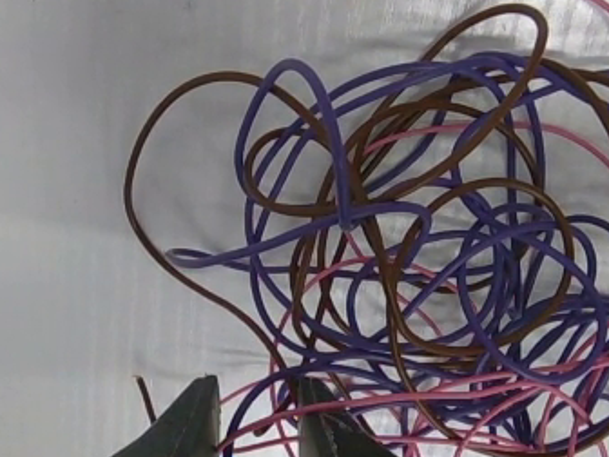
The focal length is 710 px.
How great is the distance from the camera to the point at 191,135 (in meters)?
0.17

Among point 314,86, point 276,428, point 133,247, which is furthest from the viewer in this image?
point 276,428

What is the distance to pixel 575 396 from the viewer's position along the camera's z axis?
0.612 feet

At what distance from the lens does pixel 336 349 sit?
18.6cm

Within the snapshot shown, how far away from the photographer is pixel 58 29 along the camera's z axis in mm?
161

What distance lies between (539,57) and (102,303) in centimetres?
12.1

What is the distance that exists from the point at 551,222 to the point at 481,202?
0.053ft

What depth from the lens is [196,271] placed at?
0.601 ft

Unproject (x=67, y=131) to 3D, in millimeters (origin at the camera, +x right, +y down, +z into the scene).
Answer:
(-56, -23, 170)

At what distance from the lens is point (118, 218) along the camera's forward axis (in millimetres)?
178

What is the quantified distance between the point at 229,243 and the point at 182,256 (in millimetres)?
13

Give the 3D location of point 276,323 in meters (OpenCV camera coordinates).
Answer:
(-0.008, 0.025, 0.187)

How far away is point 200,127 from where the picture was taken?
0.17 meters

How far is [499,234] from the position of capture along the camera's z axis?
164 mm

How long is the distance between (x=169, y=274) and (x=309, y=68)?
2.52 inches

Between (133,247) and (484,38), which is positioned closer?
(484,38)

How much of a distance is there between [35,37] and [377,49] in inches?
3.01

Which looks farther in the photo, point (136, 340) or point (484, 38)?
point (136, 340)

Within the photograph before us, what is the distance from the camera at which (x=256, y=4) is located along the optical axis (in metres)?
0.16

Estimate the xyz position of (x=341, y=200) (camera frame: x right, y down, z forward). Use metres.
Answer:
(0.008, -0.006, 0.156)

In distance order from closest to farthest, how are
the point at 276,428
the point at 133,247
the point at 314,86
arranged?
the point at 314,86 → the point at 133,247 → the point at 276,428

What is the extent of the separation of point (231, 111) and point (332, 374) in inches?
2.82

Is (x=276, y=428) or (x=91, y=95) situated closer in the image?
(x=91, y=95)
